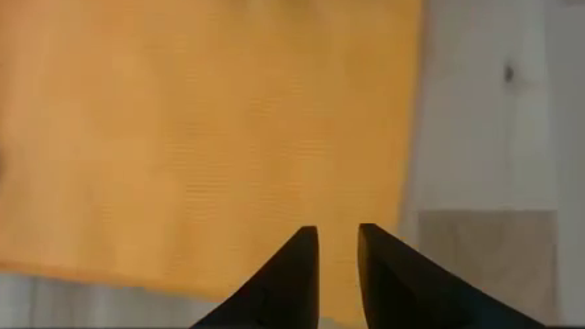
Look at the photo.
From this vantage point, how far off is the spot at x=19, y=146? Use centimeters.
Roughly 19cm from the viewpoint.
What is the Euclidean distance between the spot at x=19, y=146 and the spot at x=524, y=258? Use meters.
Roughly 0.21m.
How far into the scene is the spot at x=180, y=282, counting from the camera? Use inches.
The depth is 7in.
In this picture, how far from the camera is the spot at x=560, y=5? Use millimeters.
I'd estimate 155mm.
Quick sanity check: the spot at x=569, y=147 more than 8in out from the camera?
no
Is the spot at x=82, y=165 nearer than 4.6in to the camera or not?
no
